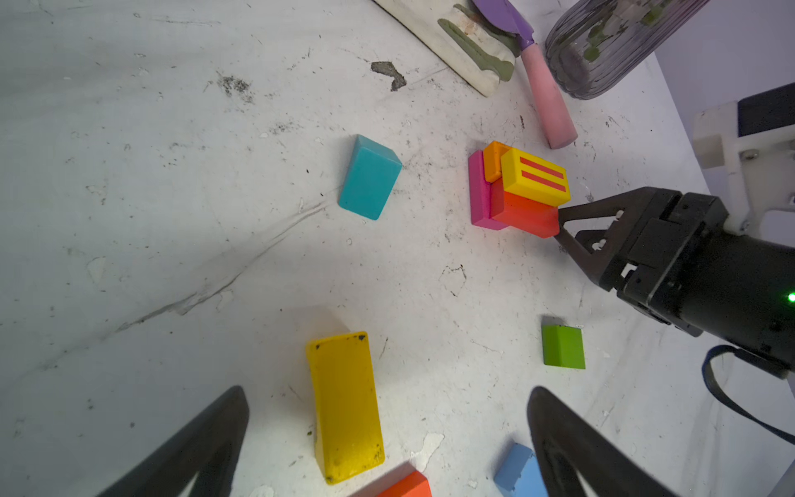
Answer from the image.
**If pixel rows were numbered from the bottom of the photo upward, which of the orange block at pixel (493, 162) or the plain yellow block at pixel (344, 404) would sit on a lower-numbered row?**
The plain yellow block.

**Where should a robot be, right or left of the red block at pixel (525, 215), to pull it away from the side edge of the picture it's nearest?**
Left.

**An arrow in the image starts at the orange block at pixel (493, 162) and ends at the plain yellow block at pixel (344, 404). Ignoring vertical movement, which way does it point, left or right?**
Left.

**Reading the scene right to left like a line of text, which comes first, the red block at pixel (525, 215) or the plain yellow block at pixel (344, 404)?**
The red block.

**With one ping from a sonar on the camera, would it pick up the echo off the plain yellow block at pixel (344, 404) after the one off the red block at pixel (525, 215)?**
No.

